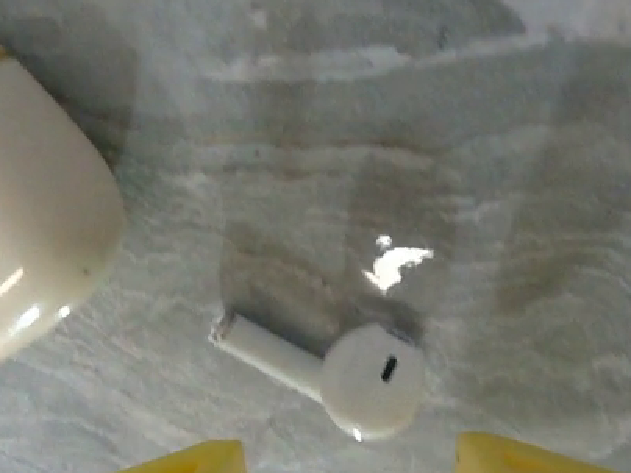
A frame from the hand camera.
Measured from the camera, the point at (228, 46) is 3 inches away.
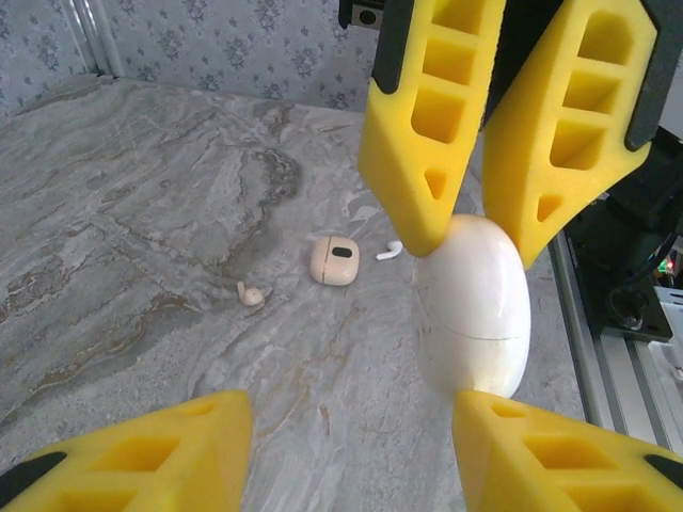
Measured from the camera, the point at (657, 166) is 13 inches away.
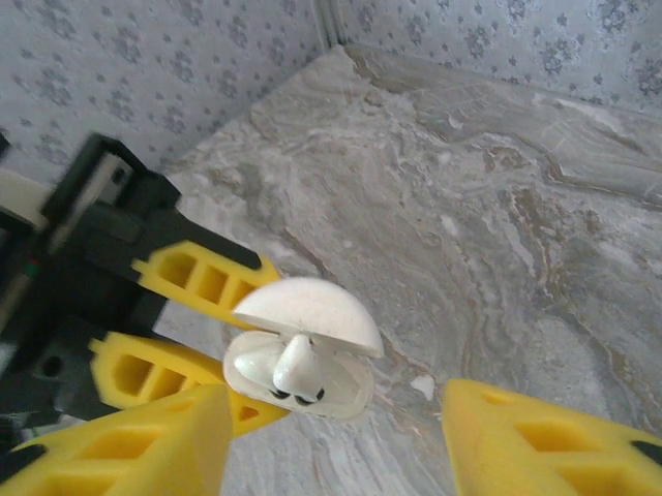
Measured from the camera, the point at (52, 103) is 21 inches away.
